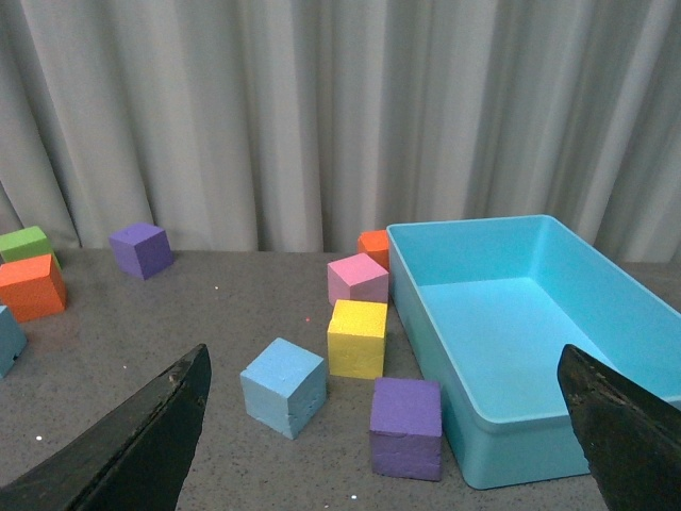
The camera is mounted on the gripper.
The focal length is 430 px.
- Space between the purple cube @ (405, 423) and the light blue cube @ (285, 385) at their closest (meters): 0.054m
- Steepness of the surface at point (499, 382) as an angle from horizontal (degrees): 1°
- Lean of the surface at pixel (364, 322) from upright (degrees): 89°
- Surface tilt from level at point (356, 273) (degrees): 1°
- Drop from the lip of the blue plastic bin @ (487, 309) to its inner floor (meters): 0.097m
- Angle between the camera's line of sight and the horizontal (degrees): 30°
